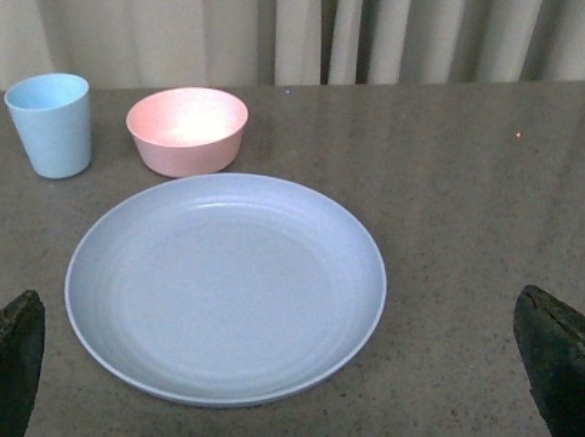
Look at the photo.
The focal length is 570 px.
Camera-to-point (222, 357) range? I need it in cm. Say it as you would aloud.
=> Thirty-seven centimetres.
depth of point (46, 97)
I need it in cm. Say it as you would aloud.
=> Fifty-four centimetres.
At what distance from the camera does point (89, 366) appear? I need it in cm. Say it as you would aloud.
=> Thirty-seven centimetres.
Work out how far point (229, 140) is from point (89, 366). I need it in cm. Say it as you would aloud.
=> Twenty-five centimetres.
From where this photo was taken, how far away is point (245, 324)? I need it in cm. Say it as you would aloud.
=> Forty centimetres.
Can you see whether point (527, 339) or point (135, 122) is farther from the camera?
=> Point (135, 122).
